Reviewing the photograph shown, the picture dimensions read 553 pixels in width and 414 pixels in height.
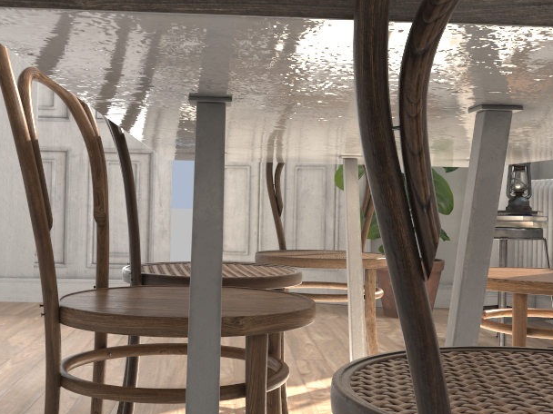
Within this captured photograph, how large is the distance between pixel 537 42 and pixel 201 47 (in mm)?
273

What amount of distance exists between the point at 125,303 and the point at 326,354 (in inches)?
81.2

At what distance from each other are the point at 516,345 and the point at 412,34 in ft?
4.72

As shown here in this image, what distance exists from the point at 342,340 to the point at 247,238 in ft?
5.09

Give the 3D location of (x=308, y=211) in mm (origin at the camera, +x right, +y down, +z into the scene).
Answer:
(197, 24, 4926)

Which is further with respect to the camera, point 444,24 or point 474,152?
point 474,152

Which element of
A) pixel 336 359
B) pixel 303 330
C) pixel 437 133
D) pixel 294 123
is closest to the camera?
pixel 294 123

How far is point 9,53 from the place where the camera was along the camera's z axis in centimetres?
466

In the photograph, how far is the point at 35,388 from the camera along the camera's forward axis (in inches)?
102

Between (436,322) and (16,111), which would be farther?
(436,322)

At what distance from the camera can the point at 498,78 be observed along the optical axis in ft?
2.68

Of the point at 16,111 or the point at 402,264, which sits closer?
the point at 402,264

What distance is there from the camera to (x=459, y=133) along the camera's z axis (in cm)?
147

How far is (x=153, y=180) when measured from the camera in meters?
4.74

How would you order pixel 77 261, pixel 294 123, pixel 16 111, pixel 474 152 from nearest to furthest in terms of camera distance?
pixel 474 152
pixel 16 111
pixel 294 123
pixel 77 261

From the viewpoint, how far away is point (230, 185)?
16.7ft

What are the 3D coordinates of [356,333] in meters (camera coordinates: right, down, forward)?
(0.21, 0.33, 2.10)

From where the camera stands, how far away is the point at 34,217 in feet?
3.98

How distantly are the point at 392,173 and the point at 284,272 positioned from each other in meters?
1.40

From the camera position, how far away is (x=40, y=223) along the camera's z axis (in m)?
1.22

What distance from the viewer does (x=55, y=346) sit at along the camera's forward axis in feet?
4.11

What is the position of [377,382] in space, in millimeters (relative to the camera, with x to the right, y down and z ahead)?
(99, 172, 795)

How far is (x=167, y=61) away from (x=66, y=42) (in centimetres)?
11
